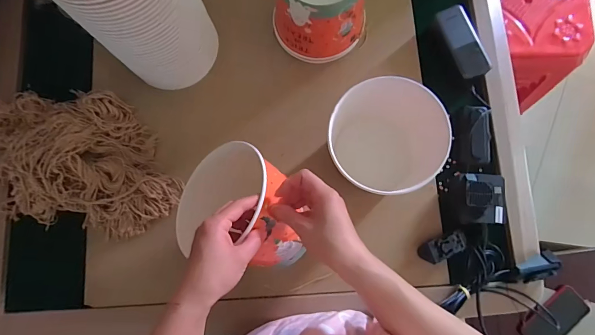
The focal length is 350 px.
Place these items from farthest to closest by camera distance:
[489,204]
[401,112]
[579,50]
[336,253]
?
1. [579,50]
2. [401,112]
3. [489,204]
4. [336,253]

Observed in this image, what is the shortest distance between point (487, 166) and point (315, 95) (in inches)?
12.59

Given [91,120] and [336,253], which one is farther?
[91,120]

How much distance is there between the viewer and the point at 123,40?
1.598 ft

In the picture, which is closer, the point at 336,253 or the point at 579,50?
the point at 336,253

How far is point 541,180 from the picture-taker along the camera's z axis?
4.596 feet

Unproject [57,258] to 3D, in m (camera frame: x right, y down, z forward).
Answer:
(-0.447, 0.170, 0.663)

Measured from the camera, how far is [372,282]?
0.357m

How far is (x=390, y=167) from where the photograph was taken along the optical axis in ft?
2.033

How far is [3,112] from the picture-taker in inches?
23.80

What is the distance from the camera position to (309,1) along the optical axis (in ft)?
1.672

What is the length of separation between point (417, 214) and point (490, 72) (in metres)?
0.284

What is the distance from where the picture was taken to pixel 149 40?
50.3 cm

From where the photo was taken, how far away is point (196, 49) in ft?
1.917

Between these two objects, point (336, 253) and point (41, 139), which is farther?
point (41, 139)

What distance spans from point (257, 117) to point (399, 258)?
0.337 meters

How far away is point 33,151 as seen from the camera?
552mm

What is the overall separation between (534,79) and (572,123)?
0.571 m

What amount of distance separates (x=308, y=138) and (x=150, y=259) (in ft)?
1.163

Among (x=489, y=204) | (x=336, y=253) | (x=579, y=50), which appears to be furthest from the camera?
(x=579, y=50)

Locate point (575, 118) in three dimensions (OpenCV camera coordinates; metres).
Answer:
(1.050, -0.186, 1.336)

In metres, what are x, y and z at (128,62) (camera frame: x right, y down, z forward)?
(-0.254, -0.159, 0.534)

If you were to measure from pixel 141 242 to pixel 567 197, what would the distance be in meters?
1.645
